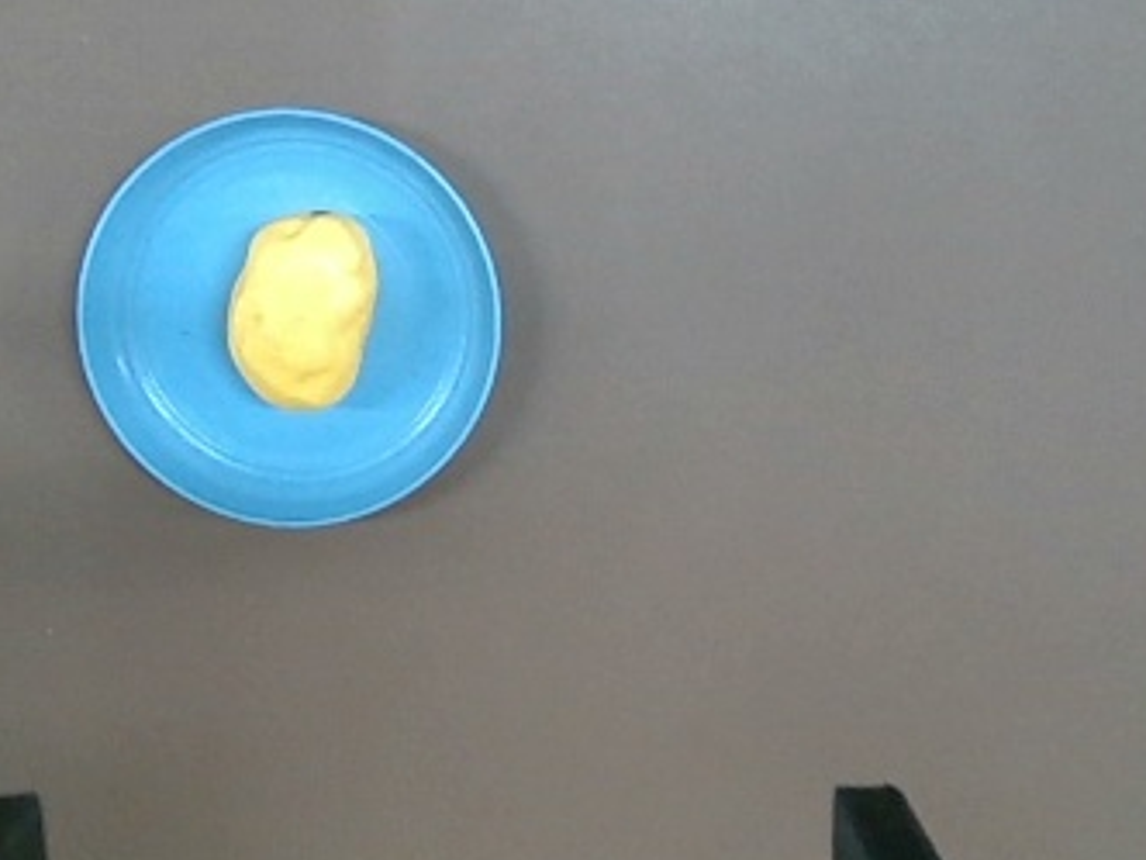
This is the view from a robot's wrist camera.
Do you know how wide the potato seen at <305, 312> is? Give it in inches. 2.6 inches
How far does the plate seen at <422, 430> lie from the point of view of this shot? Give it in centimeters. 64.0 centimeters
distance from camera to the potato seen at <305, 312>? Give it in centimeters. 59.6 centimeters
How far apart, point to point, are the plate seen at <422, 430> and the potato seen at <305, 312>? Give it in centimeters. 8.6 centimeters
